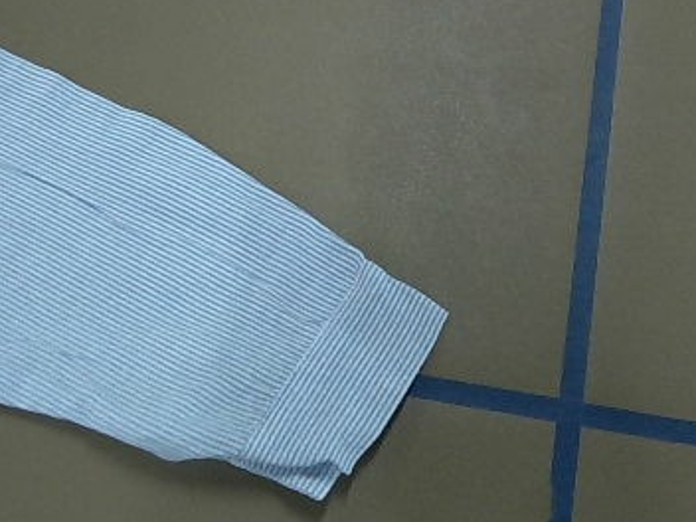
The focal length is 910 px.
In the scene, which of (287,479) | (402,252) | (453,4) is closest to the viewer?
(287,479)

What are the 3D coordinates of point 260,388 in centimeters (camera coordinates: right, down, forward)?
(-3.7, 5.4, 38.2)

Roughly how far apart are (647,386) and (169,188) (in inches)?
8.96

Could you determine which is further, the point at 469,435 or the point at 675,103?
the point at 675,103

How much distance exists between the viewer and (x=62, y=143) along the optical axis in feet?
1.415

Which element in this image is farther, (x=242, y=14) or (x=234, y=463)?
(x=242, y=14)

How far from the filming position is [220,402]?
0.378 metres

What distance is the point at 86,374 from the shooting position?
38.8 cm

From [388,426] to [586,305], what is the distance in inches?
3.96

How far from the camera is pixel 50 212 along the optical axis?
420mm

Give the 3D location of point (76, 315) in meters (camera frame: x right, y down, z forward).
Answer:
(-0.121, 0.024, 0.403)

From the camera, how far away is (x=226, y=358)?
38.9 cm

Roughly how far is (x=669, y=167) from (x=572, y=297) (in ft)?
0.258

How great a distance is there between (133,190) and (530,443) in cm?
21.0

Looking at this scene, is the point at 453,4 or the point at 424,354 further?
the point at 453,4

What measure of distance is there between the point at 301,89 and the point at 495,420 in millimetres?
180

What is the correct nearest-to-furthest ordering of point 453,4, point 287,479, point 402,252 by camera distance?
point 287,479, point 402,252, point 453,4

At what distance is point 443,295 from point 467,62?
0.389ft

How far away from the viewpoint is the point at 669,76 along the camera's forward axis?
17.21 inches

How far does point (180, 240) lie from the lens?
0.413 m

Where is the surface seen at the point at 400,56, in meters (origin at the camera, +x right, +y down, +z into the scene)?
(0.025, -0.099, 0.444)

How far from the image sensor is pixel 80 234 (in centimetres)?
41.6

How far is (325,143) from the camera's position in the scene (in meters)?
0.430
